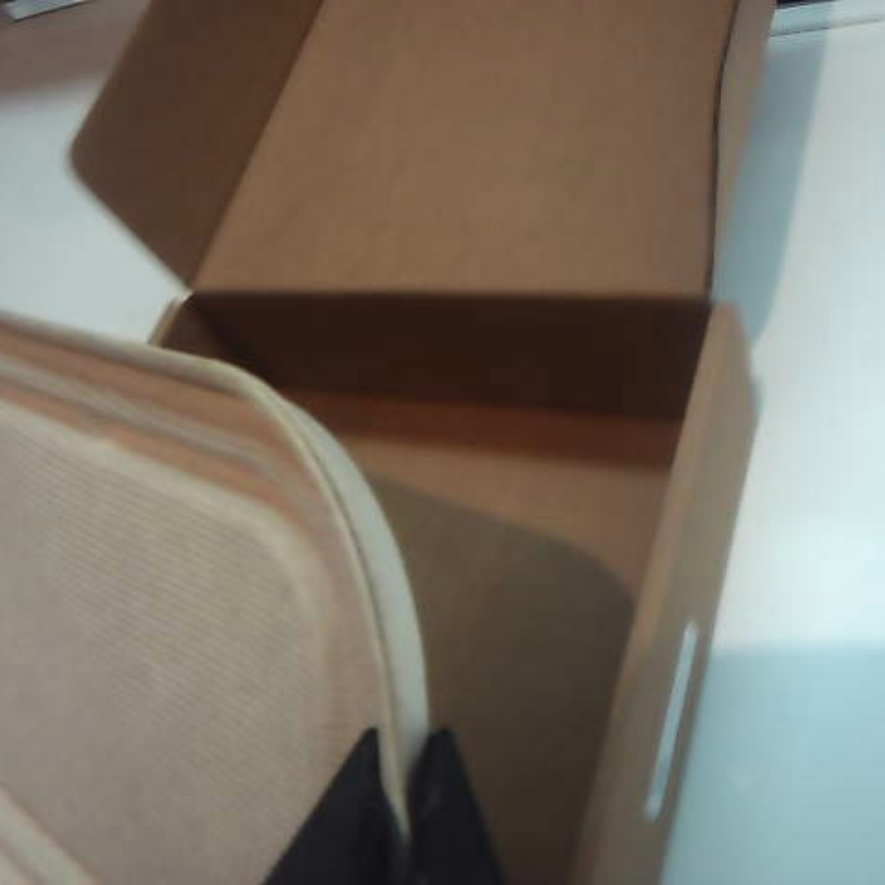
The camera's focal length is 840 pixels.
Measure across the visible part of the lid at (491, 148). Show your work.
Physical span ≈ 20.1 cm
Opposite edges: (76, 148), (719, 148)
Span in pixels = 719 − 76 = 643 px
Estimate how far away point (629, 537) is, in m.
0.26
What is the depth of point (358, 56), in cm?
32.0
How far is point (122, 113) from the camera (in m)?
0.28
